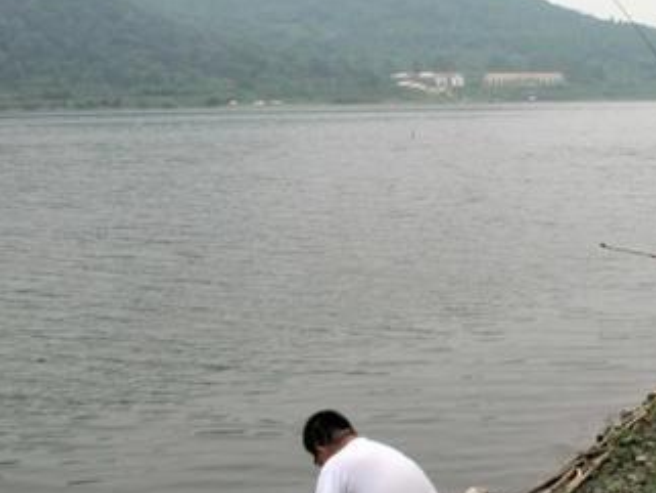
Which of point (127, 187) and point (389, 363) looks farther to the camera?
point (127, 187)

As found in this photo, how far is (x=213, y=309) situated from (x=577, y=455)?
13.3 m

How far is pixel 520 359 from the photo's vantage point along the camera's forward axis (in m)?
19.5

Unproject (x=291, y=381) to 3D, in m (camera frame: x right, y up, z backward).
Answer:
(-0.56, -2.07, -18.97)

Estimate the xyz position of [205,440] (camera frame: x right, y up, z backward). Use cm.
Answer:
(-156, -249, -1595)

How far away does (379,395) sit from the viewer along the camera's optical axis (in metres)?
17.6

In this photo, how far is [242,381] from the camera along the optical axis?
62.8ft

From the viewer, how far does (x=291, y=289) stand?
93.3 feet

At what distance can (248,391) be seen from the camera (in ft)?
60.5

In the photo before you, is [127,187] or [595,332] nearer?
[595,332]

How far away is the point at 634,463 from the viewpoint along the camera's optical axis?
11728mm

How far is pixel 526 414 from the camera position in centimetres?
1606

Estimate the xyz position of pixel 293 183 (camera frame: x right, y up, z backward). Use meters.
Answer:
(-1.69, 3.13, -61.41)

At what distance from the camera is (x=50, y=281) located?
3092cm

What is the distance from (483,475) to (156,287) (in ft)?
55.5

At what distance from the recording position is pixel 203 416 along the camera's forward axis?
1720cm

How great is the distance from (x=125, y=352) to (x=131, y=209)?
2784cm

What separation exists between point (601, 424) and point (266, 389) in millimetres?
5416

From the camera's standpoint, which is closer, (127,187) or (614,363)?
(614,363)

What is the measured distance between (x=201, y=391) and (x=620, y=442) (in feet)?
25.7

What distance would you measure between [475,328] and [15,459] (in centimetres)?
955
